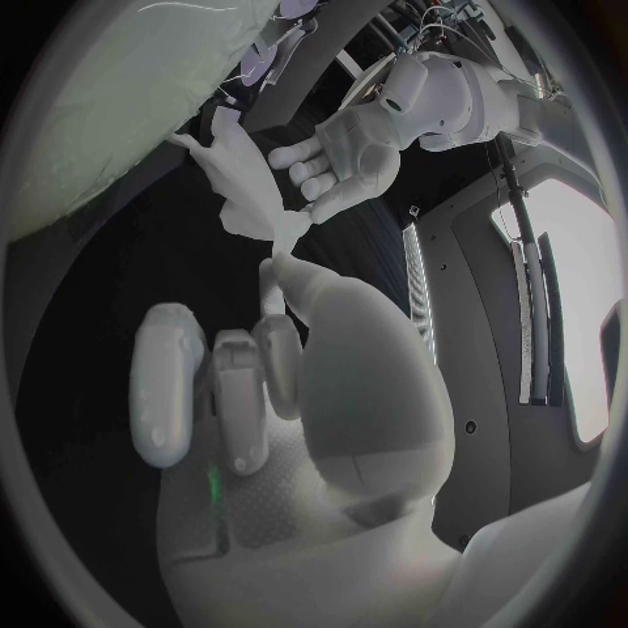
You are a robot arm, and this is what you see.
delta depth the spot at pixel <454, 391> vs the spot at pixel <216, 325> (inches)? 23.6in
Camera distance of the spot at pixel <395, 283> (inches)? 62.4in
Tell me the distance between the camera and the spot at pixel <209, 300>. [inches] 18.4in
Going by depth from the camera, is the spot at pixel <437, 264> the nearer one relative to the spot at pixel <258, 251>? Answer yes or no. No
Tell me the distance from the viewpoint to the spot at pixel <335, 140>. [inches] 6.5in
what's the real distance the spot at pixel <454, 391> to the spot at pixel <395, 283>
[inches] 37.6in
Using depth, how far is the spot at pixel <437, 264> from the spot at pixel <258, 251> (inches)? 84.1in
